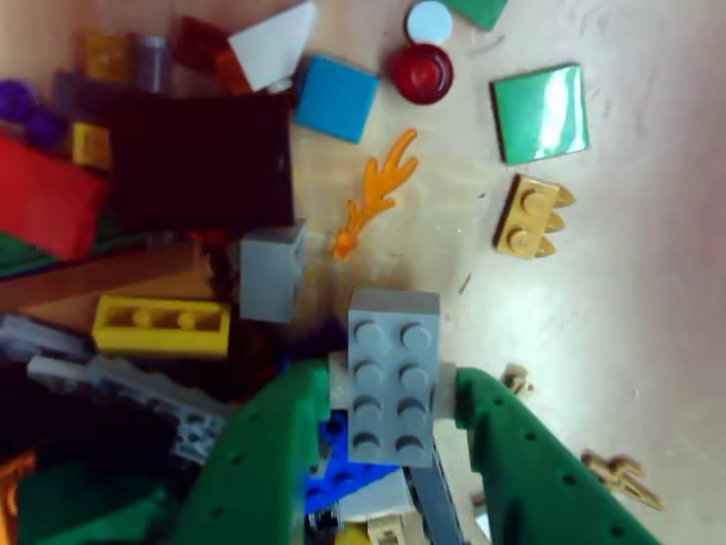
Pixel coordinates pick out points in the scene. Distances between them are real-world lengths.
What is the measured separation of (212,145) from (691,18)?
0.143 meters

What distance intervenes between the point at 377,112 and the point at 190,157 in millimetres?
57

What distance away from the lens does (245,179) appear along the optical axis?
0.113 m

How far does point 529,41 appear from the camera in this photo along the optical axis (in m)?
0.115

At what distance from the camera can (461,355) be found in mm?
148

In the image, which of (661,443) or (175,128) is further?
(661,443)

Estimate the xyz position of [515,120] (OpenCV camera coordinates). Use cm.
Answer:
(4.7, -4.8, 12.0)

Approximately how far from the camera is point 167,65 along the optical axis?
121 millimetres

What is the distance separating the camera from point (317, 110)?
0.388 ft

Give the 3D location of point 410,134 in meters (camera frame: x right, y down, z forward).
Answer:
(0.016, -0.045, 0.125)

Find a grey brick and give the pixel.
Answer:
(394,379)

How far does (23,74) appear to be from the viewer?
125 mm

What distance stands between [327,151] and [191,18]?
0.055 metres

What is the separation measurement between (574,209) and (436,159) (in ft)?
0.158

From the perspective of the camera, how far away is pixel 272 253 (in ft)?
0.367

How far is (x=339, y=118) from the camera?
4.68 inches
